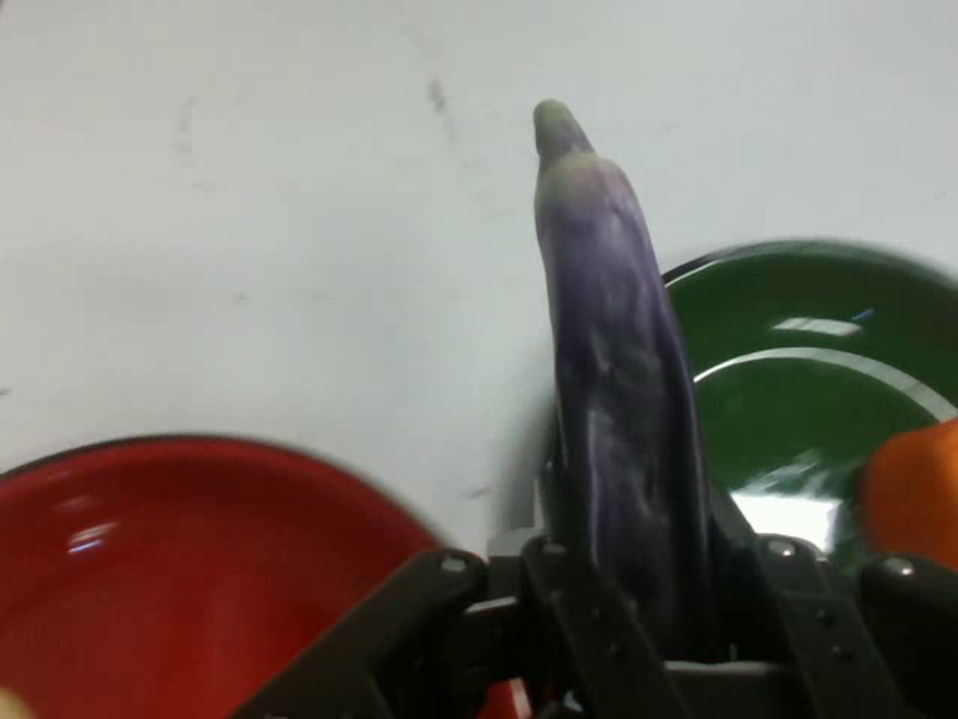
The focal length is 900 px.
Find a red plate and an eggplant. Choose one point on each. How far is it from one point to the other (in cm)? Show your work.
Red plate: pixel (196, 553), depth ≈ 31.5 cm
Eggplant: pixel (623, 418), depth ≈ 15.9 cm
Gap in the image plane ≈ 13.6 cm
Depth gap = 31.5 - 15.9 = 15.6 cm
Distance = sqrt(gap in the image plane^2 + depth gap^2) = sqrt(13.6^2 + 15.6^2) = 20.7 cm
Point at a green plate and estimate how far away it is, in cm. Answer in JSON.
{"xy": [780, 315], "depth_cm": 37.1}
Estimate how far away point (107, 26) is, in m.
0.439
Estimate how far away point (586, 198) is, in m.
0.173
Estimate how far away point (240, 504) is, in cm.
31.2
